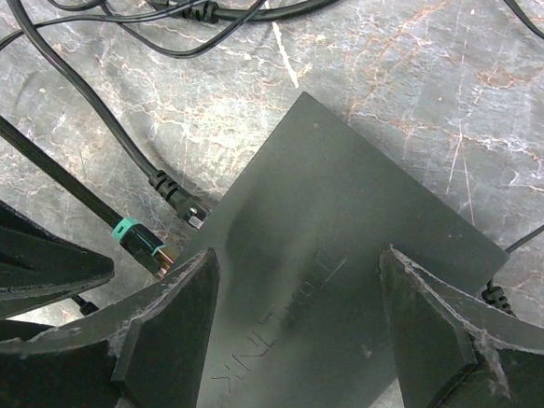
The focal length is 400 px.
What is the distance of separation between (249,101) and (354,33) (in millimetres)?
56

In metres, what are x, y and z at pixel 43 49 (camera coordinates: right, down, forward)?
(-0.111, -0.076, 0.206)

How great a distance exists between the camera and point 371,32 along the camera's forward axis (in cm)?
17.4

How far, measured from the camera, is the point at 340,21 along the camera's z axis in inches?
7.01

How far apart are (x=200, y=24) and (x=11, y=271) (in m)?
0.133

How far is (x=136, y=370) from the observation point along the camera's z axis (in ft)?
0.256

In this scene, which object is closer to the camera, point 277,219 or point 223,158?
point 277,219

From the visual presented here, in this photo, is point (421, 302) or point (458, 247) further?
point (458, 247)

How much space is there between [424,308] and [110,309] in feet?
0.241

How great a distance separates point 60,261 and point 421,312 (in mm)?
143

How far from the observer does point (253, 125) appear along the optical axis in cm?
19.1

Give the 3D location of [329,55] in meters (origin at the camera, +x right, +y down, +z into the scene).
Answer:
(0.026, -0.066, 0.180)

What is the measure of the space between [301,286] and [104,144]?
0.128 metres

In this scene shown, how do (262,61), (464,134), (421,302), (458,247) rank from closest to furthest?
1. (421,302)
2. (458,247)
3. (464,134)
4. (262,61)

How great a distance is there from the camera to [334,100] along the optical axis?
180 millimetres

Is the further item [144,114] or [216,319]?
[144,114]

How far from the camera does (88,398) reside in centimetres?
6.2

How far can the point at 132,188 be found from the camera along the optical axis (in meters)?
0.210

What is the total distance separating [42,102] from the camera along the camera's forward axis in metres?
0.224

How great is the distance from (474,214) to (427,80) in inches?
2.37

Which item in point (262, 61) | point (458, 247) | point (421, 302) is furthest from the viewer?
point (262, 61)

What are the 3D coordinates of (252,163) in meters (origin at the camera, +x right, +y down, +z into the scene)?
(-0.007, -0.016, 0.164)

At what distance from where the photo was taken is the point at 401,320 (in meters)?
0.116
